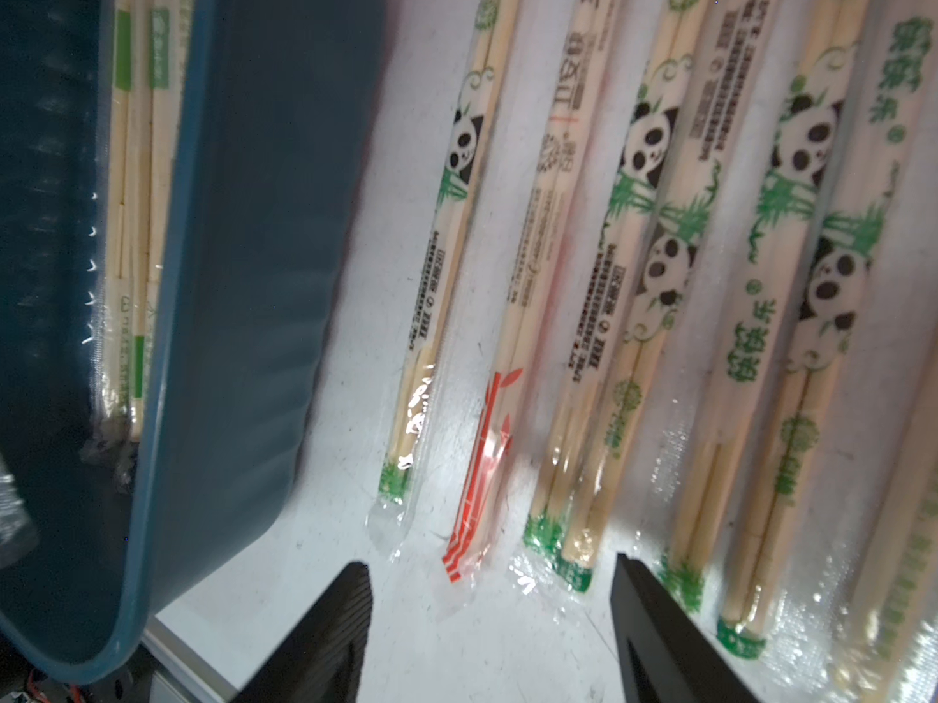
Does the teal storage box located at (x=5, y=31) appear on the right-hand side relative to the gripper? No.
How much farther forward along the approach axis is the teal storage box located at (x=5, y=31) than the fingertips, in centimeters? 14.1
